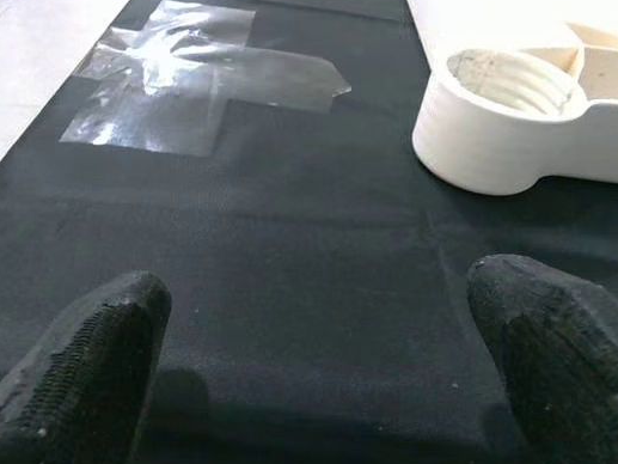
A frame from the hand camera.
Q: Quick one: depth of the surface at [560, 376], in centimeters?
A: 7 cm
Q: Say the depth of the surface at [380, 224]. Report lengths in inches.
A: 7 in
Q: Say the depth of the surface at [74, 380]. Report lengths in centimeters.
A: 6 cm
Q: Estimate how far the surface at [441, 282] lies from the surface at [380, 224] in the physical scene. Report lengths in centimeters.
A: 3 cm
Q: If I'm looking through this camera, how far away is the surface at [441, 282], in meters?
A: 0.17 m
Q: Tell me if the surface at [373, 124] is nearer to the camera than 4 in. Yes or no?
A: no
